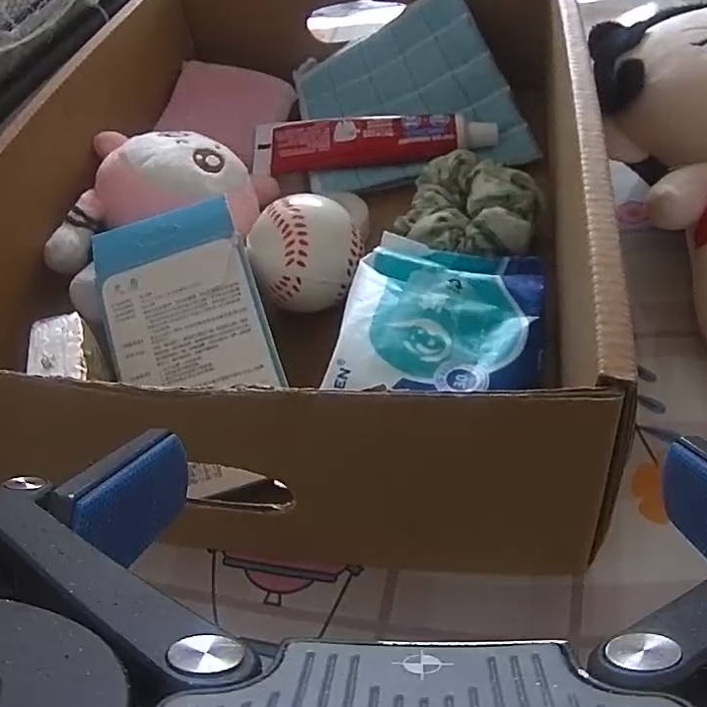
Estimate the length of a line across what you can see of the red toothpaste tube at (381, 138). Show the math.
True size ~ 14.7 cm
Endpoints: (254, 152), (497, 127)
Apparent size = sqrt((497 - 254)**2 + (152 - 127)**2) = 244 px
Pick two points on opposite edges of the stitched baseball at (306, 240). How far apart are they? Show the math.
True size ~ 5.5 cm
Endpoints: (304, 313), (308, 193)
Apparent size = sqrt((308 - 304)**2 + (313 - 193)**2) = 120 px
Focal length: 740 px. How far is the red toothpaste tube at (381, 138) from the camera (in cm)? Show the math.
Depth = focal length * true size / apparent size = 740 * 14.7 / 244 = 44.6 cm
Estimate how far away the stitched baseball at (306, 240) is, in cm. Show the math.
Depth = focal length * true size / apparent size = 740 * 5.5 / 120 = 33.9 cm
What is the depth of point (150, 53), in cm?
44.6
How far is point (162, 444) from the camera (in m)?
0.120
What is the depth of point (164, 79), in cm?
46.7
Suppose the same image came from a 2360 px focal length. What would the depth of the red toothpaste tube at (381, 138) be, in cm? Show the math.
Depth = focal length * true size / apparent size = 2360 * 14.7 / 244 = 142.2 cm
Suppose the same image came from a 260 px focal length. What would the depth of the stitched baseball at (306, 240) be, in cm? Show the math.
Depth = focal length * true size / apparent size = 260 * 5.5 / 120 = 11.9 cm
